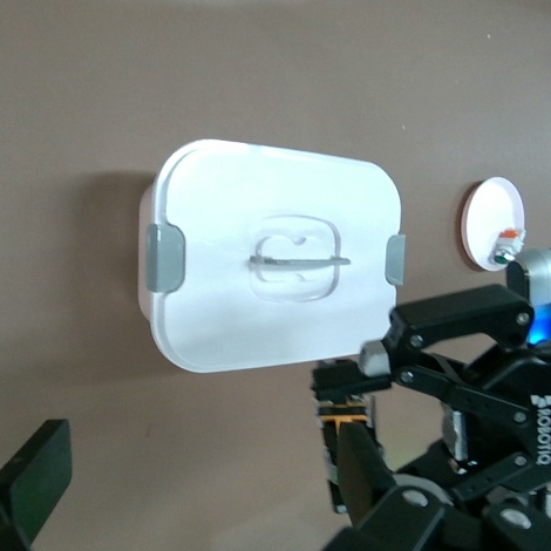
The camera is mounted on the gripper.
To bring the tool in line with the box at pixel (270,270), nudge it right.
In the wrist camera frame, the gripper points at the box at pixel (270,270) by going up.
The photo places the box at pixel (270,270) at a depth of 19.6 in.
